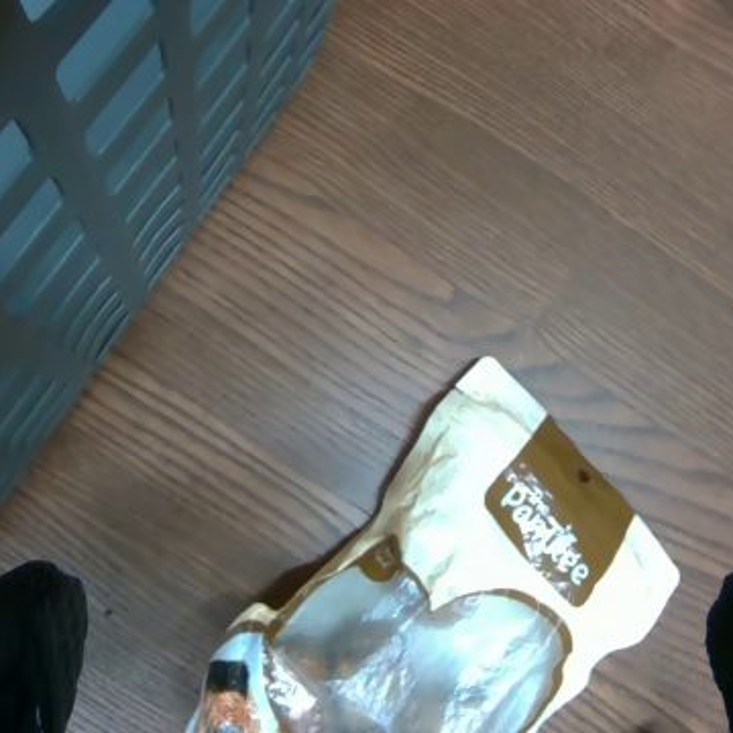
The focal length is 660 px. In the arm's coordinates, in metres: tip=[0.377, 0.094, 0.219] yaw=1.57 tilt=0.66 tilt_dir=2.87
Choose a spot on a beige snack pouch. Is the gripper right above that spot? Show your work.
Beige snack pouch: at (503, 577)
Spot straight below the gripper: (291, 520)
Offset right in the image ≈ 0.092 m
Offset up in the image ≈ -0.023 m
Image right, in the arm's axes = (cos(yaw), sin(yaw)) = (cos(1.57), sin(1.57)) = (0.001, 1.000)
Image up, in the arm's axes = (-sin(yaw), cos(yaw)) = (-1.000, 0.001)
Move = offset right × image right + offset up × image up = 0.092 × (0.001, 1.000) + (-0.023) × (-1.000, 0.001) = (0.023, 0.092) m
New position = tip + move = (0.377, 0.094) + (0.023, 0.092) = (0.400, 0.186) m
Distance to move = √(0.023² + 0.092²) = 0.095 m
Lined up (within 0.02 m)? 0.095 ≥ 0.02, so no
